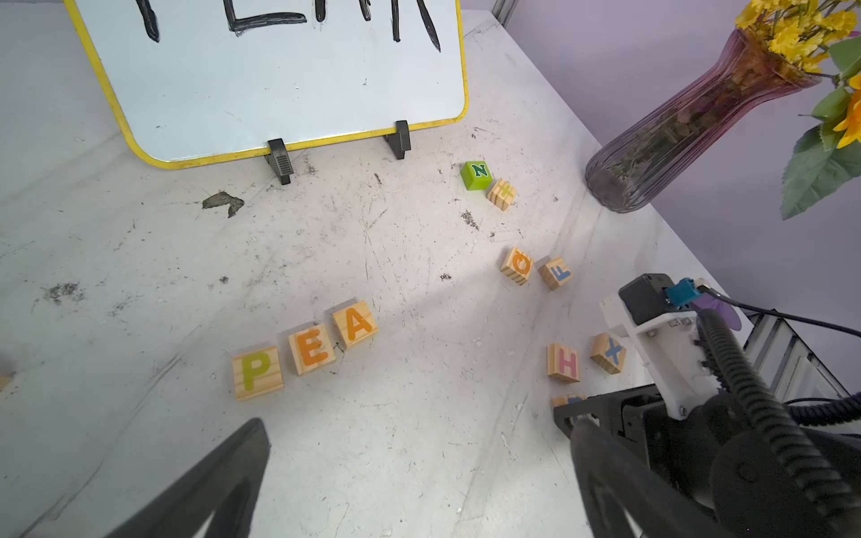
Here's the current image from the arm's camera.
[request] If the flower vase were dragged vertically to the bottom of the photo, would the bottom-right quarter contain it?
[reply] Yes.
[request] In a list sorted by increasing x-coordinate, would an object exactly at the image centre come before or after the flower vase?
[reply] Before.
